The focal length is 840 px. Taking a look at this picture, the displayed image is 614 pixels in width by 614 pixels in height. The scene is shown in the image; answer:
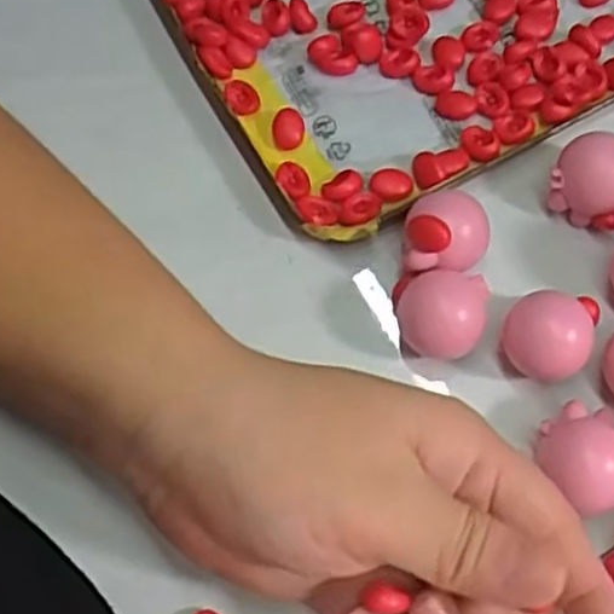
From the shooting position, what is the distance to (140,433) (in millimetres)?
225

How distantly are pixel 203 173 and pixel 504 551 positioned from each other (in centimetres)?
17.9

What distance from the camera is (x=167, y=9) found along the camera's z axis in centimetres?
33.4

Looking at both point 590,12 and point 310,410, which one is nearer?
point 310,410

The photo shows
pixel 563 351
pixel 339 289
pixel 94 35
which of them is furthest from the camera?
pixel 94 35

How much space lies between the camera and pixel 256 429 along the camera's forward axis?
0.21m

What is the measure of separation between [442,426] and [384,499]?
2.5 cm

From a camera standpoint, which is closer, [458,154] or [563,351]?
[563,351]

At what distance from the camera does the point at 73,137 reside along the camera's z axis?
338 mm

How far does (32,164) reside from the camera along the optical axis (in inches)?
10.41

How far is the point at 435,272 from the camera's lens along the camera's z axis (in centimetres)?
27.4

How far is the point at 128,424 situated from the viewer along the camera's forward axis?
0.744 ft

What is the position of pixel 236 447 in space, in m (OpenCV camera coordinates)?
(-0.017, 0.033, 0.208)

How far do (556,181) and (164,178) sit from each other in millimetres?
147

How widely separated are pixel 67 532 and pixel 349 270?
125mm

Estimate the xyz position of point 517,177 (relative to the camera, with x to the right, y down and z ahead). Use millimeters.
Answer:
(79, -48, 304)

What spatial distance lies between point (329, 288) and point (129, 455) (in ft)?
0.32

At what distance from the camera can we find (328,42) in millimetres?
323

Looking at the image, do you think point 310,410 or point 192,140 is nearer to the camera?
point 310,410

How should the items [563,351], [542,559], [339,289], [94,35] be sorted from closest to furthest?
[542,559] → [563,351] → [339,289] → [94,35]

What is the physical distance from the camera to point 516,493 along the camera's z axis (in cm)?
22.4

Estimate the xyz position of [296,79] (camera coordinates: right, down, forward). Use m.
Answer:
(-0.004, -0.089, 0.325)

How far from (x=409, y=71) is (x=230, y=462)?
0.586 feet
